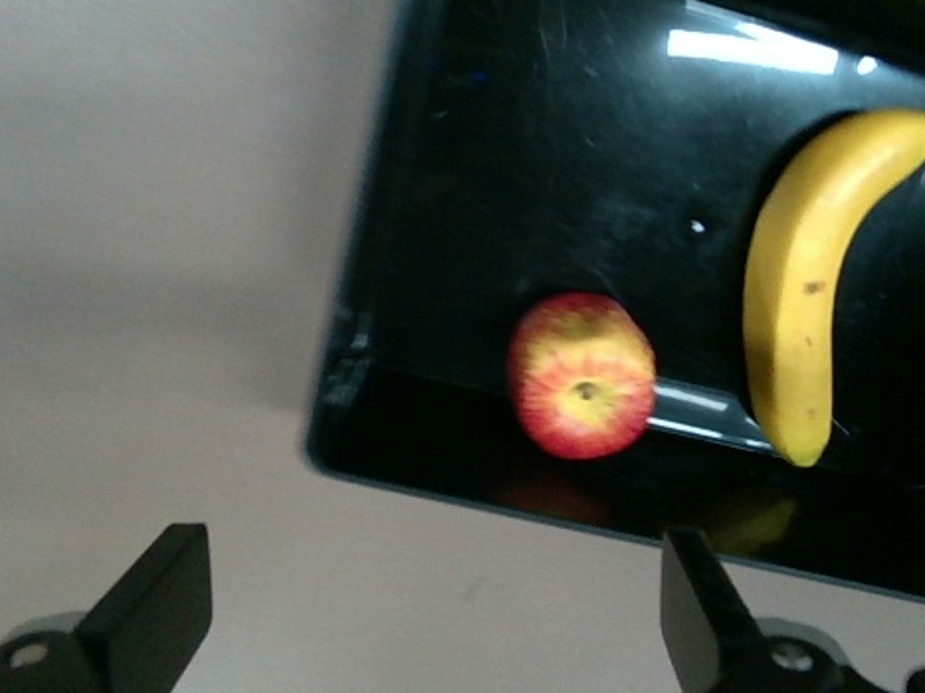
the small round red-and-yellow streaked apple at pixel (x=581, y=357) distance from fingertips: 18.4 centimetres
the curved yellow banana at pixel (x=862, y=155) sideways distance from gripper: 18.2 centimetres right
the curved yellow banana at pixel (x=862, y=155) distance along gripper axis: 19.2 centimetres
tool-frame up/down offset to the curved yellow banana at pixel (x=862, y=155): 10.1 centimetres up
